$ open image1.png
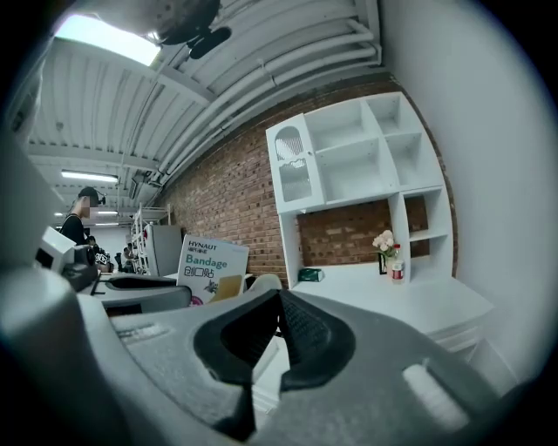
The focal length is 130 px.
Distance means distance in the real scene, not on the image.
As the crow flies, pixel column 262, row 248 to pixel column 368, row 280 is 38 inches.
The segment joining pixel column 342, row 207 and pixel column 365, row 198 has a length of 12 inches.
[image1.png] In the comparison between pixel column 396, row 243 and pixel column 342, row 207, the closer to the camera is pixel column 396, row 243.
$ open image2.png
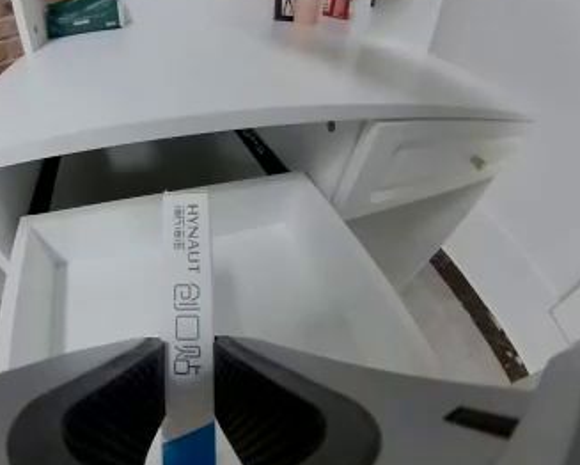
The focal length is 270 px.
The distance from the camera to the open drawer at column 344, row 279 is 12 inches.
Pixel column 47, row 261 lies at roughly 9 inches from the camera.
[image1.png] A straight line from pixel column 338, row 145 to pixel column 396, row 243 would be 28 inches long.
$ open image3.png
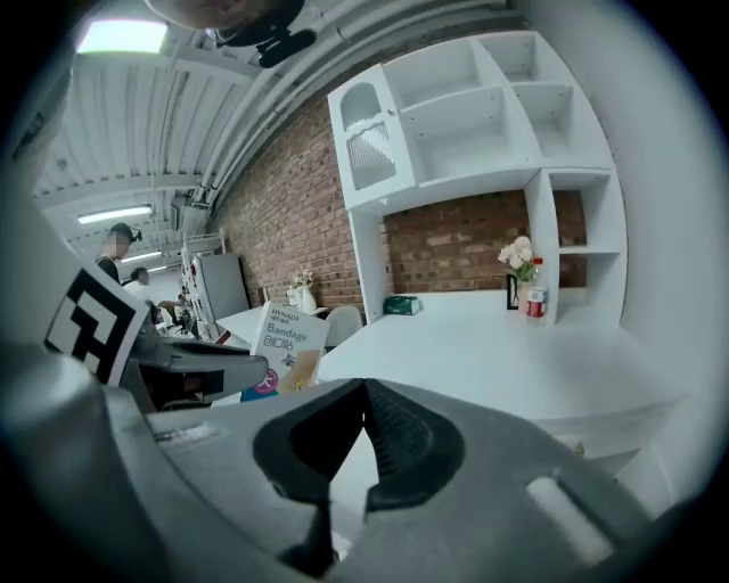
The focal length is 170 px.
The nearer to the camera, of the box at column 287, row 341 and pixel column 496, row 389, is the box at column 287, row 341.
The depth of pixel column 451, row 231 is 31 inches.
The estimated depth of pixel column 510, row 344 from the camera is 16 inches.
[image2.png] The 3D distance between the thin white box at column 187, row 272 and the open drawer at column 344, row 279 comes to 9 inches.
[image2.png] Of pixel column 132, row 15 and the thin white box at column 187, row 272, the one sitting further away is pixel column 132, row 15.
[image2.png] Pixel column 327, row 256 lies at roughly 13 inches from the camera.
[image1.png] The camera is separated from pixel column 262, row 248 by 52 inches.
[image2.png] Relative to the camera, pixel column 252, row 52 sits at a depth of 12 inches.
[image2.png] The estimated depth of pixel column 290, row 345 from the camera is 11 inches.
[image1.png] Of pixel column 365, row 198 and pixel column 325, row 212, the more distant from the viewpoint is pixel column 325, row 212.
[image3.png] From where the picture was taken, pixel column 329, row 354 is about 22 inches away.
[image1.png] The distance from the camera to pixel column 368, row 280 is 28 inches.
